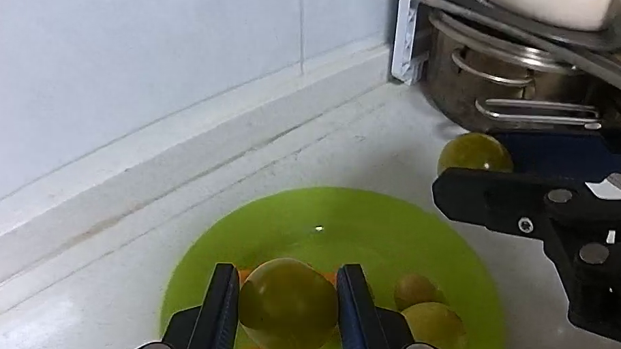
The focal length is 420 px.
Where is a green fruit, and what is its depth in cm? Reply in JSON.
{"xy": [285, 301], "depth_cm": 10.8}
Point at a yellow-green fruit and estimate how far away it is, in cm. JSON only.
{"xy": [471, 150], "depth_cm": 13.7}
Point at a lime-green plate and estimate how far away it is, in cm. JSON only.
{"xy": [327, 228], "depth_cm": 31.4}
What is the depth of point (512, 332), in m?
0.243
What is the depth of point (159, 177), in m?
0.347
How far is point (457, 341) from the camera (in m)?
0.197
